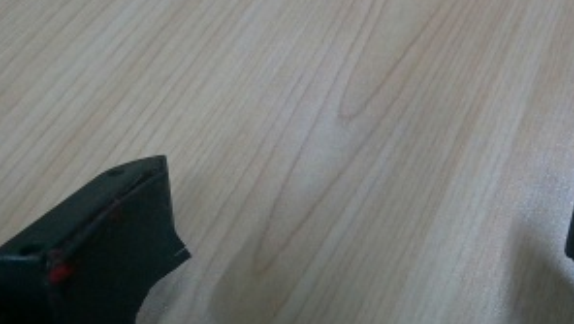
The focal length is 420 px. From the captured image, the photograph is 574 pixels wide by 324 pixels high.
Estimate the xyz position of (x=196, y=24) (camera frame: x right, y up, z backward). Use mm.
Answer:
(-32, 50, -154)

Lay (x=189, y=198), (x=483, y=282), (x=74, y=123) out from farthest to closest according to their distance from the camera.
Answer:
(x=74, y=123) → (x=189, y=198) → (x=483, y=282)

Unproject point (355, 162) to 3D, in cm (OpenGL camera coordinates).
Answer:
(1.9, 0.0, -11.6)

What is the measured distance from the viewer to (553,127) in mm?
108

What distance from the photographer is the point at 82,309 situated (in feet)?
0.22

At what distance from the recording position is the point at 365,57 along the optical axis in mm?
132

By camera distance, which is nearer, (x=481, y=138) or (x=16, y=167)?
(x=481, y=138)

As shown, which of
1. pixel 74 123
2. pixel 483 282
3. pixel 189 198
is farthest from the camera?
pixel 74 123

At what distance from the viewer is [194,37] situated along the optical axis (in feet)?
0.50

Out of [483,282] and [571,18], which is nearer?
[483,282]

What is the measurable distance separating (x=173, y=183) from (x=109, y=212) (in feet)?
0.17

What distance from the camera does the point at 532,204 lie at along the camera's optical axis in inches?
3.96

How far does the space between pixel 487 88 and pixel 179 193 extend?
0.10m

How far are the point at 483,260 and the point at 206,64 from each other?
4.11 inches

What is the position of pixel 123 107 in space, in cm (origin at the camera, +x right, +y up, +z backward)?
(-5.3, 1.8, -14.3)

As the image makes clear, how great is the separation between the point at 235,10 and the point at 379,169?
0.08 metres

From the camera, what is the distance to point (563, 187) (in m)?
0.10

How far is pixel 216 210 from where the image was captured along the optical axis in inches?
4.66

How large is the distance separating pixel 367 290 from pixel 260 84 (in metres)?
0.07

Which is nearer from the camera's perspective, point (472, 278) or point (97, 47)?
point (472, 278)

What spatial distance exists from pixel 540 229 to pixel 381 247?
3.9cm

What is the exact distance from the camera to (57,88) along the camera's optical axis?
153 mm

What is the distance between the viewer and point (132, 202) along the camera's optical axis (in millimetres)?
79
